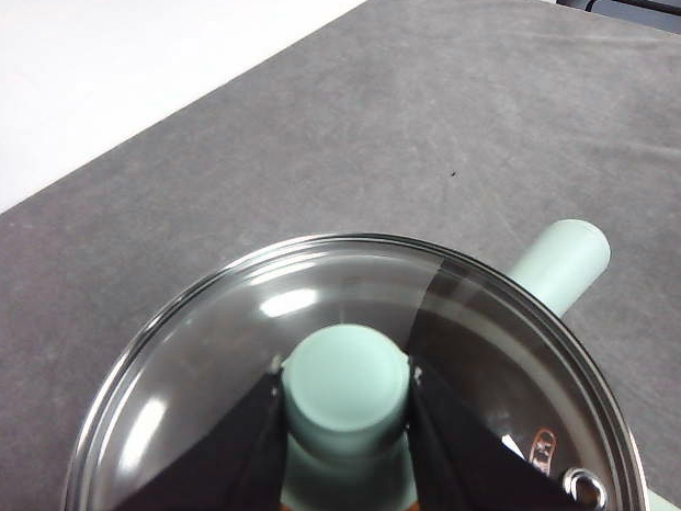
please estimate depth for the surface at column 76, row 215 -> Approximately 432 millimetres.
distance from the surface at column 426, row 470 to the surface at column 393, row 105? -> Approximately 469 millimetres.
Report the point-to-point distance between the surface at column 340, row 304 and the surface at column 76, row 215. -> Approximately 332 millimetres.
